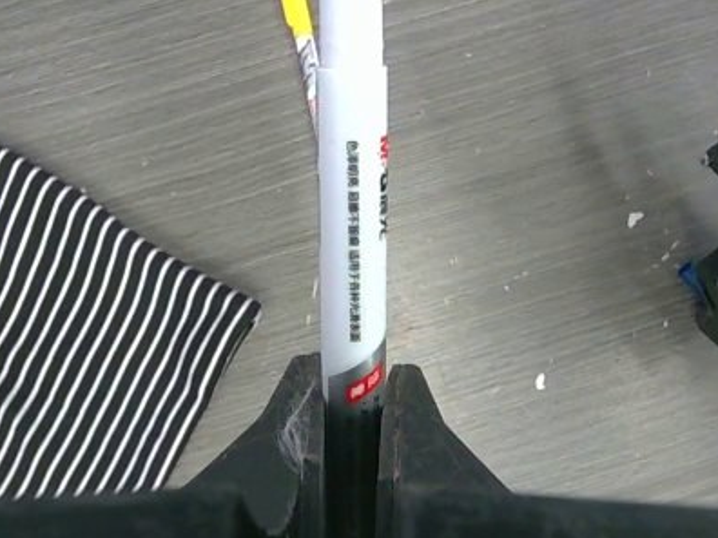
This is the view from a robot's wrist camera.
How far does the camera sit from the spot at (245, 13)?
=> The depth is 39.1cm.
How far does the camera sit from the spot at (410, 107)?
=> The depth is 39.6cm.
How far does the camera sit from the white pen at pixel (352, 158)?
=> The depth is 9.9cm.
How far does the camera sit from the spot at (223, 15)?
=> The depth is 39.0cm.
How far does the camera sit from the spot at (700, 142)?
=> The depth is 40.3cm.
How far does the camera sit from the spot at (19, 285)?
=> The depth is 38.0cm.
